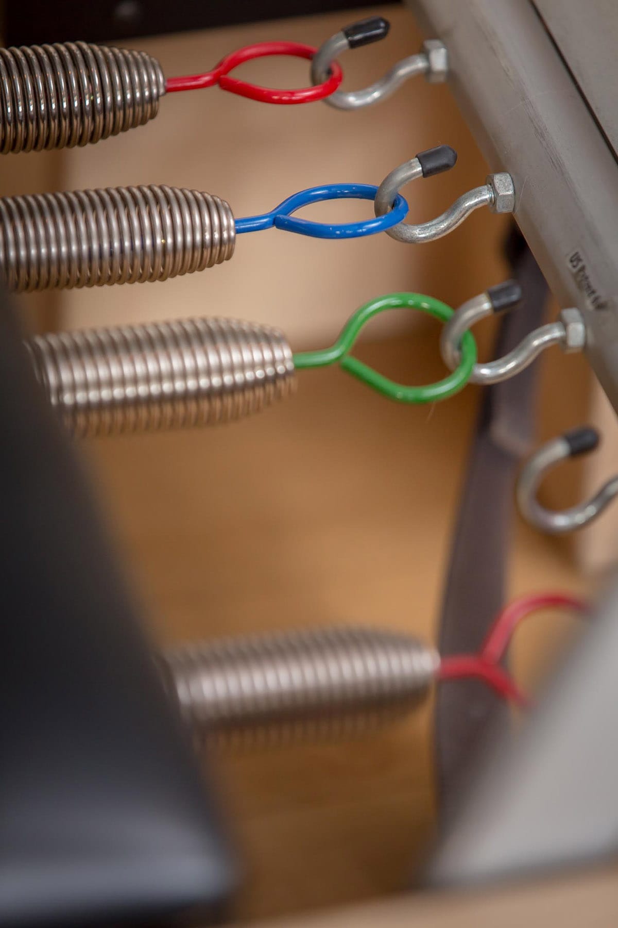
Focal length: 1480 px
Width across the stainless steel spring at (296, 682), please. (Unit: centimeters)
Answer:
Approx. 3.5 cm.
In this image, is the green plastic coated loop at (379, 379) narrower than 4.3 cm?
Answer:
Yes.
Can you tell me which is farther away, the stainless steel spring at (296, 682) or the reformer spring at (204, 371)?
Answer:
The stainless steel spring.
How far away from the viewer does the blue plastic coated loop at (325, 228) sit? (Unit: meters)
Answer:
Approx. 0.430 m.
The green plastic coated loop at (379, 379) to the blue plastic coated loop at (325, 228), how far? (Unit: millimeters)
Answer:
Approx. 46 mm.
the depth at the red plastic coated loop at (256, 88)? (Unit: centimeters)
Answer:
Approx. 47.0 cm.
